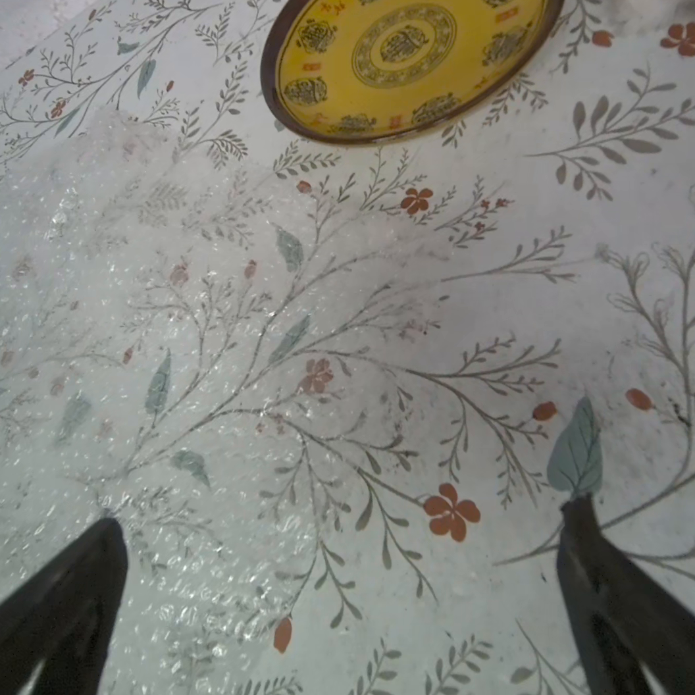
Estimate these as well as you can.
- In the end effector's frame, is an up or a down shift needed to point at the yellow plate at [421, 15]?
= up
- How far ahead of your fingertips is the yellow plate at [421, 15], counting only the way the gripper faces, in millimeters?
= 209
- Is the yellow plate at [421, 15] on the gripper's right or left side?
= right
